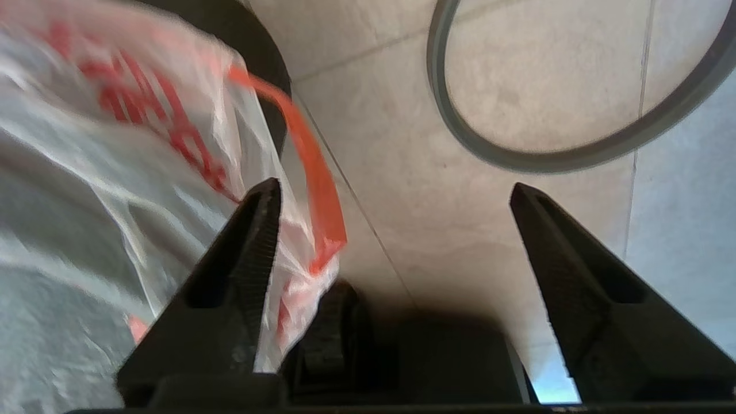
In camera coordinates, point 420,170 has a depth of 39.6 cm.
Looking at point 477,16 and point 719,334, the camera sits closer to point 477,16.
Along the camera's viewing axis, point 336,395 is 43.1 cm out.
